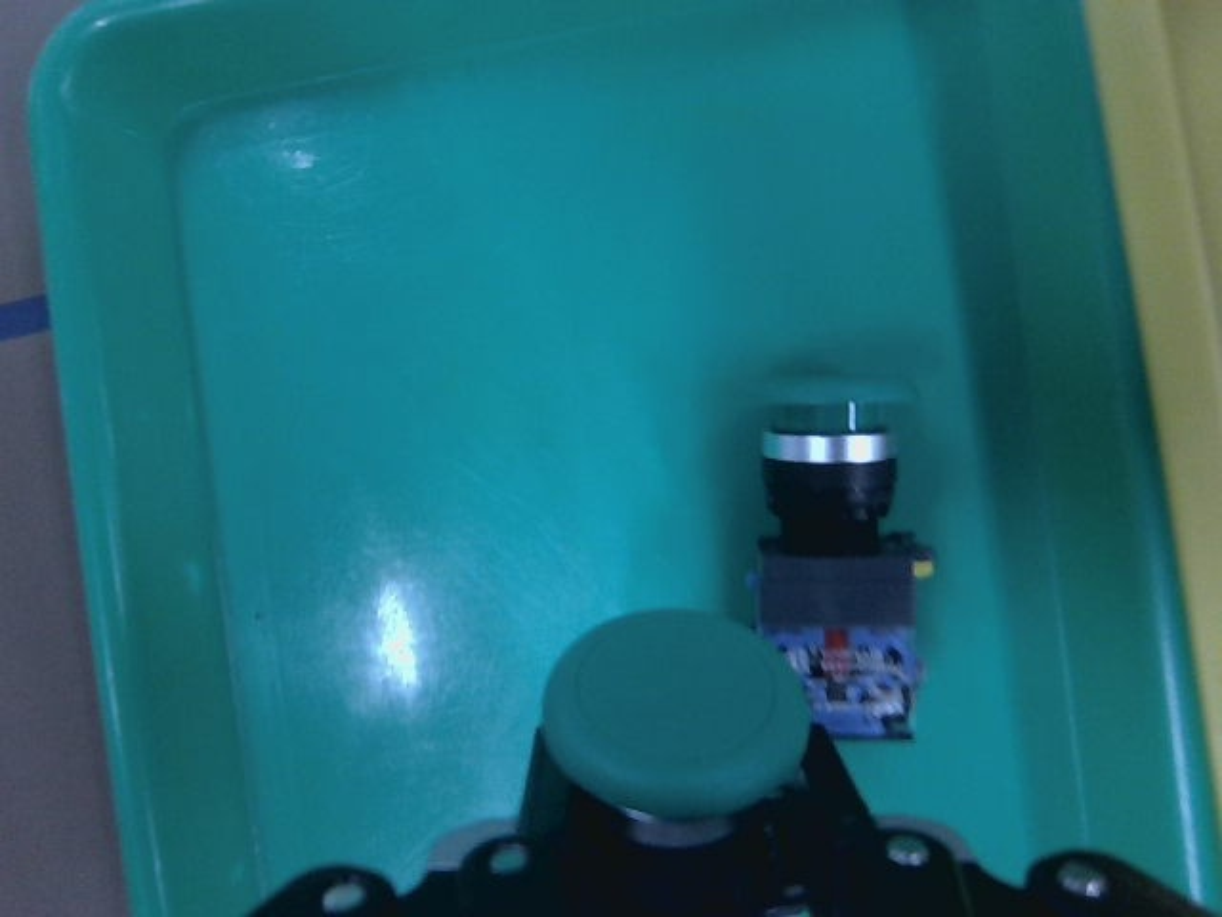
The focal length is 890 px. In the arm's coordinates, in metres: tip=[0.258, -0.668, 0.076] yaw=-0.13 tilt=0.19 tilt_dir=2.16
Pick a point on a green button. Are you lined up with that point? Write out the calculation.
Green button: pixel (673, 719)
Spot straight below the gripper: (680, 778)
Offset right in the image ≈ 0.001 m
Offset up in the image ≈ 0.017 m
Image right, in the arm's axes = (cos(yaw), sin(yaw)) = (cos(-0.13), sin(-0.13)) = (0.992, -0.130)
Image up, in the arm's axes = (-sin(yaw), cos(yaw)) = (0.130, 0.992)
Move = offset right * image right + offset up * image up = 0.001 * (0.992, -0.130) + 0.017 * (0.130, 0.992) = (0.003, 0.017) m
New position = tip + move = (0.258, -0.668) + (0.003, 0.017) = (0.261, -0.651) m
Distance to move = sqrt(0.003^2 + 0.017^2) = 0.017 m
Lined up (within 0.02 m)? 0.017 < 0.02, so yes
